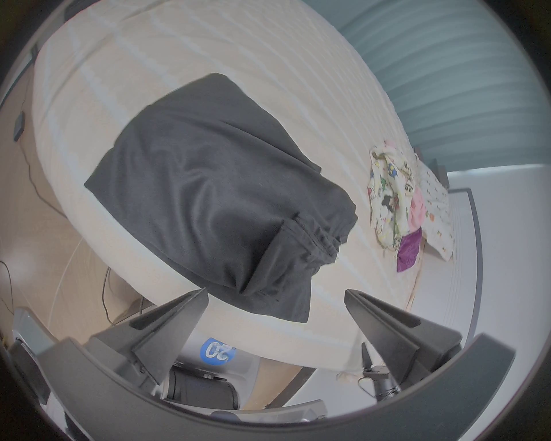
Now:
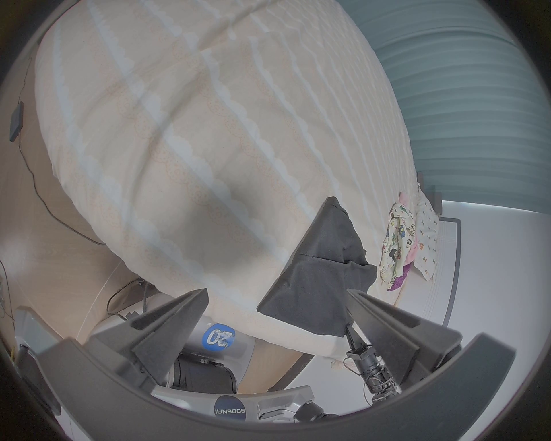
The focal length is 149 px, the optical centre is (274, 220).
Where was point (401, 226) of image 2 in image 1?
[389, 164]
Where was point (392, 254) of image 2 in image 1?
[386, 203]
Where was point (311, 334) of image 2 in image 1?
[213, 300]
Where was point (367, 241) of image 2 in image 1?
[324, 161]
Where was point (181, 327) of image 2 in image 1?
on the gripper
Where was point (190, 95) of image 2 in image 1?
out of view
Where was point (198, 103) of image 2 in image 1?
out of view
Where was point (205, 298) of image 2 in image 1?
on the gripper
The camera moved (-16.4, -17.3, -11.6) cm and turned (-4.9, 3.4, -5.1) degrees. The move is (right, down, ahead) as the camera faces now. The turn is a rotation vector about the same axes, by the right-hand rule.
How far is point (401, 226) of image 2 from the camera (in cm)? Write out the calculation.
In image 1: (389, 164)
Lens distortion: too large to triangulate
Estimated depth: about 44.8 cm
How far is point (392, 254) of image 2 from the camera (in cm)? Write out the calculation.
In image 1: (386, 203)
Lens distortion: too large to triangulate
Estimated depth: about 45.5 cm
